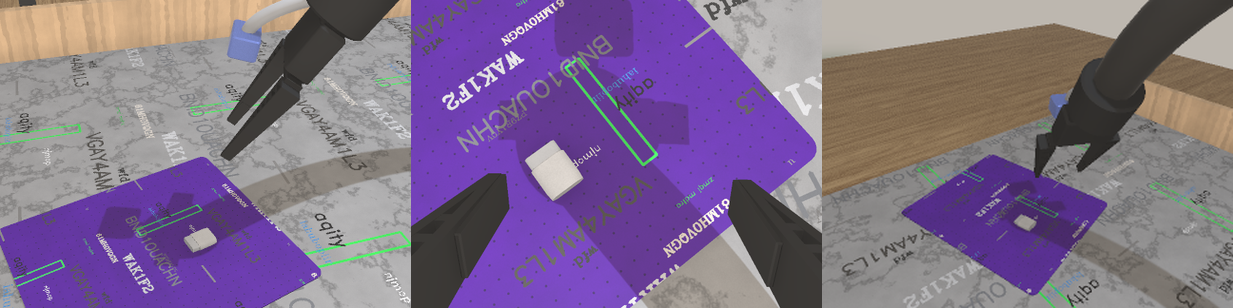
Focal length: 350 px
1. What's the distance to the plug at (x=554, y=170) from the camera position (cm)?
It's 23.1 centimeters away.
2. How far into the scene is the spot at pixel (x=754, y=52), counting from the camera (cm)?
I'd estimate 26.0 centimeters.
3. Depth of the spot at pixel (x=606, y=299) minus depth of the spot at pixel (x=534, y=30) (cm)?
About -3.9 centimeters.
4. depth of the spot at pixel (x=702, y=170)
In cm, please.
Roughly 24.1 centimeters from the viewpoint.
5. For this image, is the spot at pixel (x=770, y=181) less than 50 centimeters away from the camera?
yes
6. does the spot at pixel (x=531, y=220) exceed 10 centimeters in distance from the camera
yes
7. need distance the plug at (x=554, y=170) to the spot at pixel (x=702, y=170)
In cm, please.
Best guess: 10.0 centimeters.
